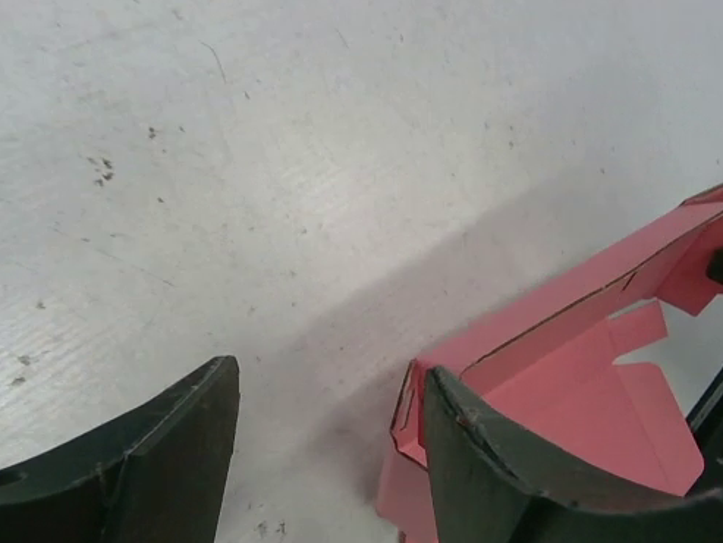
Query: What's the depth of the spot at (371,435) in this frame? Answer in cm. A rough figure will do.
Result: 24 centimetres
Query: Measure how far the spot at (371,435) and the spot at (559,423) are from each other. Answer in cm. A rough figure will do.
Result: 10 centimetres
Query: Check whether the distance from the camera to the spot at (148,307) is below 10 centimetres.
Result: No
